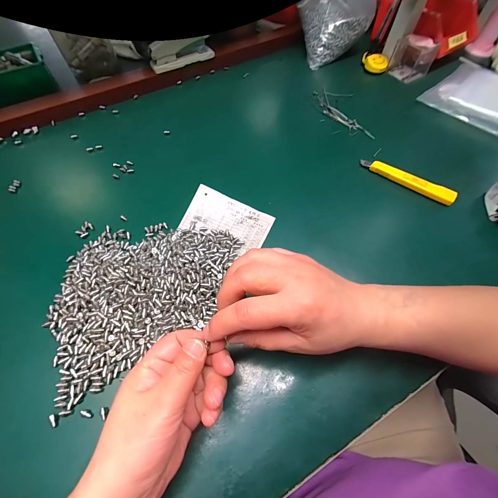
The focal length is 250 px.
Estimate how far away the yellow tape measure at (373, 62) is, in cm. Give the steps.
Edge pixels: (361, 62), (388, 62)
Physical size ≈ 5.5 cm
Apparent size = 388 − 361 = 27 px
Depth = focal length × physical size ÷ apparent size = 250 × 5.5 ÷ 27 = 50.9 cm
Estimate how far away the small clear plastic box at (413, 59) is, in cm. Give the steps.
Edge pixels: (426, 37), (400, 81)
Physical size ≈ 10.0 cm
Apparent size = √((426 − 400)² + (81 − 37)²) = 51 px
Depth = focal length × physical size ÷ apparent size = 250 × 10.0 ÷ 51 = 49.0 cm
